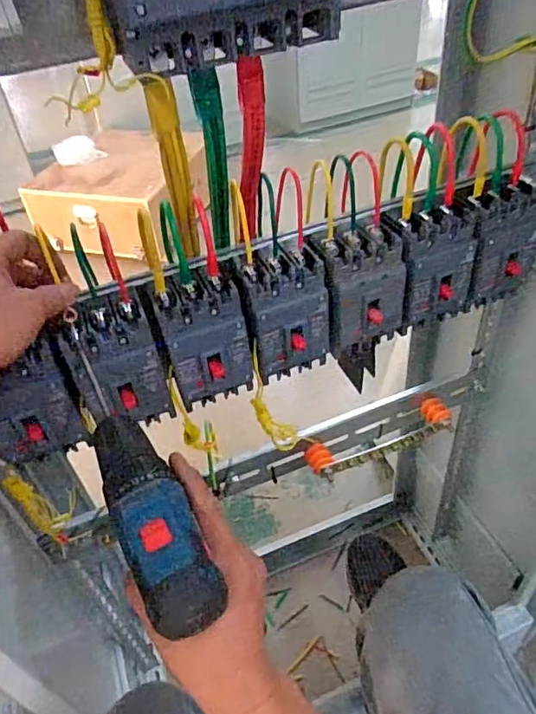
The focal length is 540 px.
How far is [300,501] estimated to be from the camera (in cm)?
135.5

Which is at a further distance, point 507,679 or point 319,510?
point 319,510

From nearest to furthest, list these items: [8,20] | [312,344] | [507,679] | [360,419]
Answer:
[8,20], [507,679], [312,344], [360,419]

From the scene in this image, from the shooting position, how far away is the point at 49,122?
95.86 inches

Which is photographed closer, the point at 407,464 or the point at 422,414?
the point at 422,414

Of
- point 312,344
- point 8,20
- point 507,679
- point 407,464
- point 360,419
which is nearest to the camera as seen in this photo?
point 8,20

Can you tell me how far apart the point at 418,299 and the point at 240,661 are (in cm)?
37.7

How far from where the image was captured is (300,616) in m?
1.198

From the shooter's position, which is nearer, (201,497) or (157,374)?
(201,497)

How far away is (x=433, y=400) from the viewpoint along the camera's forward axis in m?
0.785

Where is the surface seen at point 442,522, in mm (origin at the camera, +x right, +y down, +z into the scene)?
(363, 344, 1124)

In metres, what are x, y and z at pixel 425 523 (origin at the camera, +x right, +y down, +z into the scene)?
(0.365, 0.386, 1.247)

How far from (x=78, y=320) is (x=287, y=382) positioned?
1.145 m

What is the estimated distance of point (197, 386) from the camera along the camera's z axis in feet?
1.697

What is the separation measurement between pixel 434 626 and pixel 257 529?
0.935m

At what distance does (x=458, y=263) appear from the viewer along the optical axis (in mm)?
558

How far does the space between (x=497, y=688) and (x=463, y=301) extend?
1.192ft

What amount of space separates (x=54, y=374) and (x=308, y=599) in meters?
0.965

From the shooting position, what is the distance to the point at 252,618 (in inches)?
13.93

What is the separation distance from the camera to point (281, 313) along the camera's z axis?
0.508 m

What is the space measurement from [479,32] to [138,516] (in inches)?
26.16

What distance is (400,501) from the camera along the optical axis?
1272mm

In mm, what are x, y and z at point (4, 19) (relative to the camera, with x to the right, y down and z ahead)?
(-151, -194, 309)
